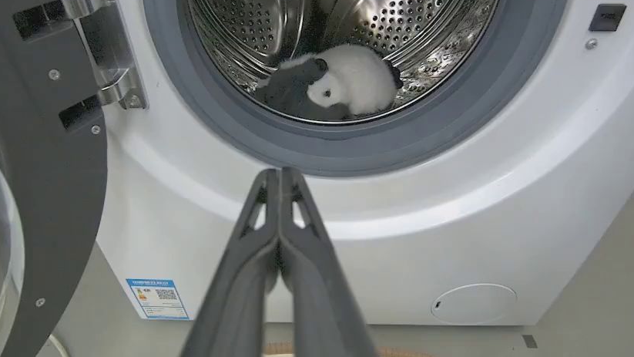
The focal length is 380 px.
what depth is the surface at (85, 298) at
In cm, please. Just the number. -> 64.8
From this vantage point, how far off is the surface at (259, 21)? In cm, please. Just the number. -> 67.7
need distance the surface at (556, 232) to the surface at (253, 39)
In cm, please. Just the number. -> 57.3
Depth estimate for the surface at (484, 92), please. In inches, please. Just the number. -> 13.8
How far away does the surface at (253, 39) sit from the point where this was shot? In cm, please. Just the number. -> 69.7
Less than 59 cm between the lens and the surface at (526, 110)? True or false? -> true
